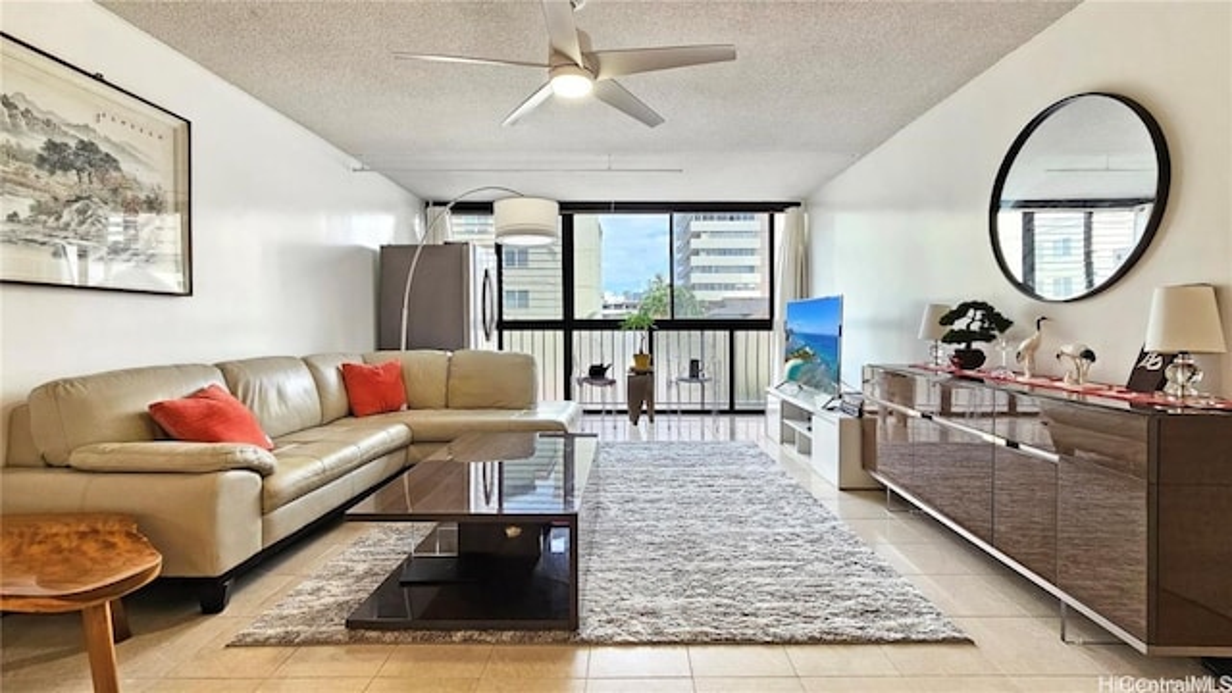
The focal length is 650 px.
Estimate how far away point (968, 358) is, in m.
3.29
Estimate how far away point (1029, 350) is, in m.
2.85
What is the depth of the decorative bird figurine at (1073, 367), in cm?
252.1
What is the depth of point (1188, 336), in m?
2.03
